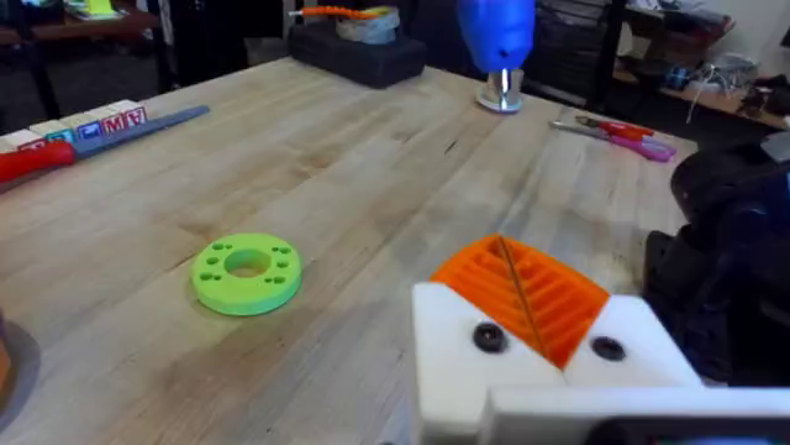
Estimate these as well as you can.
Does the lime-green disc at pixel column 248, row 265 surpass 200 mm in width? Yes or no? No
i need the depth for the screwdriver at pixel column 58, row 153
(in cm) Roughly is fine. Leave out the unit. 48
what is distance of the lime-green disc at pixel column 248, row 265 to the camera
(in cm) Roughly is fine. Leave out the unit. 40
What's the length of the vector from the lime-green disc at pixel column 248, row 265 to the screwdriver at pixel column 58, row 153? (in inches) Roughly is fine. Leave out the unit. 11
